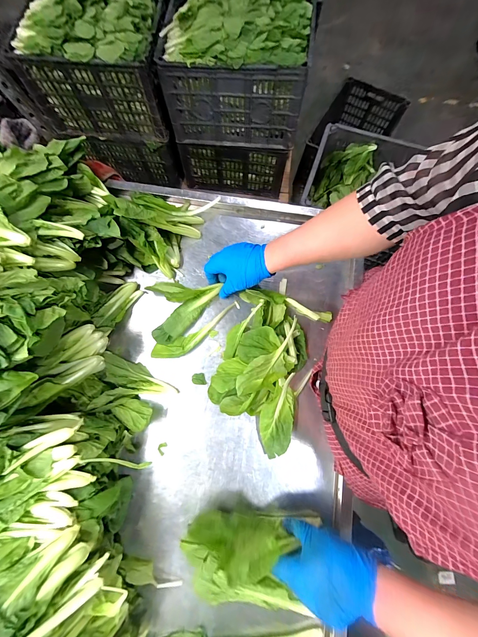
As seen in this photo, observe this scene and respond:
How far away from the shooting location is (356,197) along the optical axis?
0.363m

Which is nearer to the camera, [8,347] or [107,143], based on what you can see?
[8,347]

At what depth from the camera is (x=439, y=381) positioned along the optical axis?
19.0 cm

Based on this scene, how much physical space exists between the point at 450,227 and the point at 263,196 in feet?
4.109

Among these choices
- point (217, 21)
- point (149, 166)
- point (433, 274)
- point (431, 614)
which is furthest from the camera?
point (149, 166)

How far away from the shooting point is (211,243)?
54.5 cm

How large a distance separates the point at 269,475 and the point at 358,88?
5.674 ft

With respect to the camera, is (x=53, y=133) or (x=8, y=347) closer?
(x=8, y=347)

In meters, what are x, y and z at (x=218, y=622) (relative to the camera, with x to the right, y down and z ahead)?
(-0.033, 0.473, 0.438)

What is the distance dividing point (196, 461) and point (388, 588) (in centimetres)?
29.0

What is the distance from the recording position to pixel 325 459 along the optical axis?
0.476 m

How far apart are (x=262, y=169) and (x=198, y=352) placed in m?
1.005

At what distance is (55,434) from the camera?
0.357 metres

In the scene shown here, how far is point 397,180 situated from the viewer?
325 mm

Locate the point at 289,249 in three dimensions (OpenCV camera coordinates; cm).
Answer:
(7.6, -10.8, 41.0)

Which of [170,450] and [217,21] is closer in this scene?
[170,450]

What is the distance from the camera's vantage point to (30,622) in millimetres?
296

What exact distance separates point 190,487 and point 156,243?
1.412 ft

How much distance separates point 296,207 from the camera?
0.536 metres

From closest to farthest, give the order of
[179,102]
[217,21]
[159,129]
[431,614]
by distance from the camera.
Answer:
[431,614] < [217,21] < [179,102] < [159,129]

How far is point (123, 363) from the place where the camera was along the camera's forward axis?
0.474 m

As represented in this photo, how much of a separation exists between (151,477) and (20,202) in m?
0.501

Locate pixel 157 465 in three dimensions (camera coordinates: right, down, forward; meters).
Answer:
(-0.143, 0.251, 0.465)
